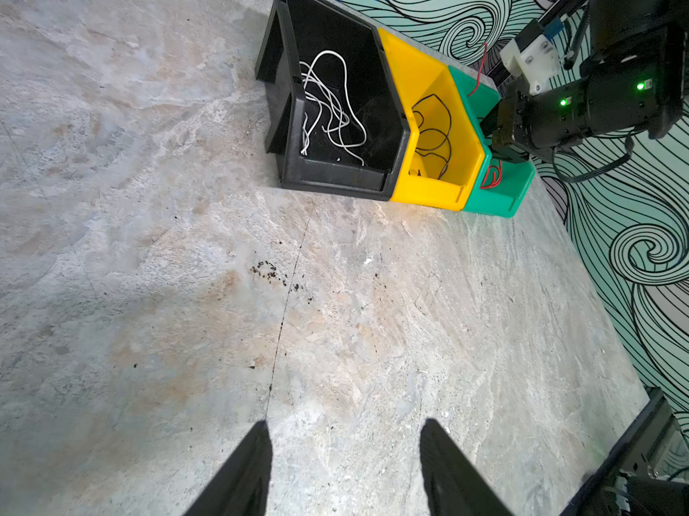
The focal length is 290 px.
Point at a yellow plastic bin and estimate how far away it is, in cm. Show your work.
Pixel: (421, 76)
Edges: (428, 55), (440, 207)
Size in pixels = √((440 - 428)² + (207 - 55)²) = 152 px
True size ≈ 18.7 cm
Depth = focal length · true size / size in pixels = 290 · 18.7 / 152 = 35.7 cm
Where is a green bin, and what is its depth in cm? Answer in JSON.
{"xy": [493, 201], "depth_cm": 40.6}
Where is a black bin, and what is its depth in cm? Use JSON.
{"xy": [309, 27], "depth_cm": 30.4}
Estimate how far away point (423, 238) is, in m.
0.362
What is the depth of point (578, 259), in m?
0.586
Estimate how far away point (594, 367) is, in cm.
46.1
